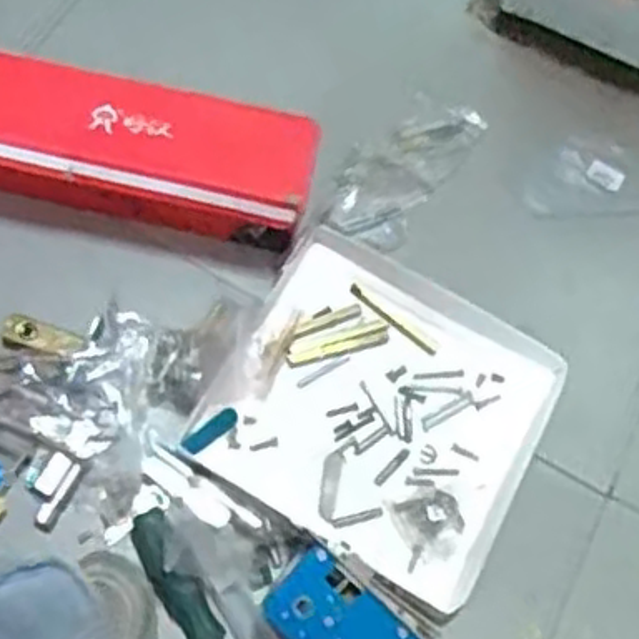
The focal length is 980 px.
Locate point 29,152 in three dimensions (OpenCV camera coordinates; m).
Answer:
(-0.222, -0.128, 0.723)

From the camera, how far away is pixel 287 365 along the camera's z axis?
77.1 cm

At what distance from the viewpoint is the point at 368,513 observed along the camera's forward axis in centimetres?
74.6

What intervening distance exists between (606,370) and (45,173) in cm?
47.0

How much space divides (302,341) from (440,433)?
12.4cm

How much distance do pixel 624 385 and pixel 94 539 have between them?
43.0 centimetres

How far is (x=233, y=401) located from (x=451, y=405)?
0.170 m

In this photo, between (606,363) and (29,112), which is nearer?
(29,112)

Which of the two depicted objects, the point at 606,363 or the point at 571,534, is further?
the point at 606,363

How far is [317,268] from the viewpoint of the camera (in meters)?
0.801

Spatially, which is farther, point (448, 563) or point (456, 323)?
point (456, 323)

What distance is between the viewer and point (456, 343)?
2.666ft

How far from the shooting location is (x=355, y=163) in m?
0.852

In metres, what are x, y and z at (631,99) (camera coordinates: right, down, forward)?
(0.275, -0.201, 0.930)

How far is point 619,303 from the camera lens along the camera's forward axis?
0.866m

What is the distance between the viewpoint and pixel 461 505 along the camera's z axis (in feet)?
2.477

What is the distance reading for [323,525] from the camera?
0.736m

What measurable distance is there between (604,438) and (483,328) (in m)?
0.119

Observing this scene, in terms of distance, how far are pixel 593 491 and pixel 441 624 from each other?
0.508 ft

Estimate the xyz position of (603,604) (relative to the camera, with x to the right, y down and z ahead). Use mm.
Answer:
(193, 197, 747)

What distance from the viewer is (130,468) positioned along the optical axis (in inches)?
28.04
